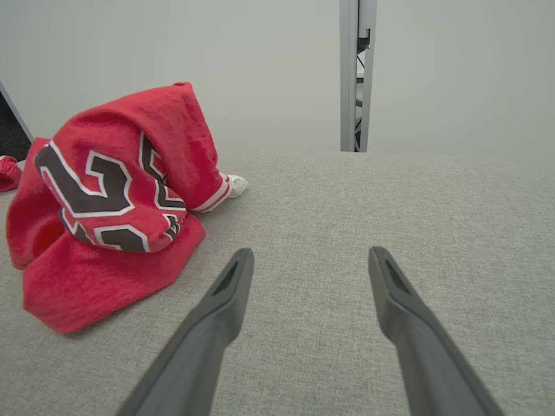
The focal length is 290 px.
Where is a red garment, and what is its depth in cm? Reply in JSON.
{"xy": [105, 236], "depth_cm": 16.4}
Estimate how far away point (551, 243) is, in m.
0.227
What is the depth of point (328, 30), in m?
0.572
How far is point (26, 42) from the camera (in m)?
0.691
